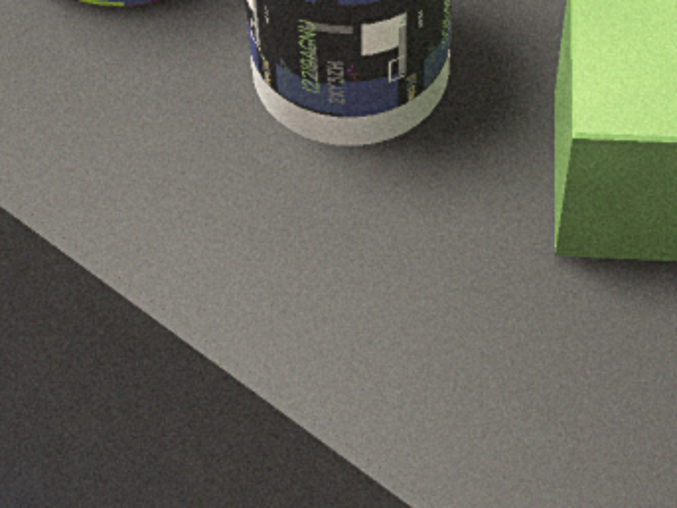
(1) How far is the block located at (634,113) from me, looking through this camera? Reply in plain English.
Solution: 0.489 meters, roughly.
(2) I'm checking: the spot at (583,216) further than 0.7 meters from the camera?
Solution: No
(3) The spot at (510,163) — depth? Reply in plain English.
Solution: It's 0.558 meters away.
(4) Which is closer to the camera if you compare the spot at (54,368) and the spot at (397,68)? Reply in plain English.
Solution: The spot at (397,68), it seems.
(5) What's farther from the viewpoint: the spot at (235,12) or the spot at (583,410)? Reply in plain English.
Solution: It would be the spot at (235,12).
